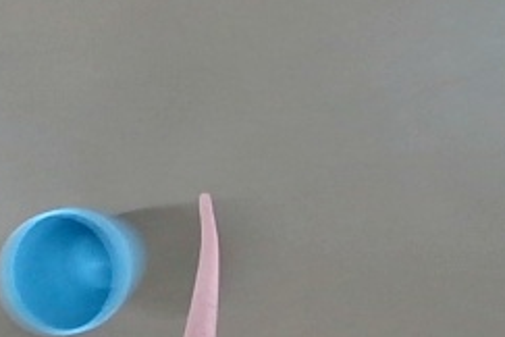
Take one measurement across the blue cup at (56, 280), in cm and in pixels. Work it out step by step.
Real size: about 8.9 cm
Opposite edges: (17, 320), (118, 219)
Apparent size = sqrt((118 - 17)^2 + (320 - 219)^2) = 143 px
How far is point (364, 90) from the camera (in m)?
0.60
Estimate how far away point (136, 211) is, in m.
0.61
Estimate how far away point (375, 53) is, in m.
0.60
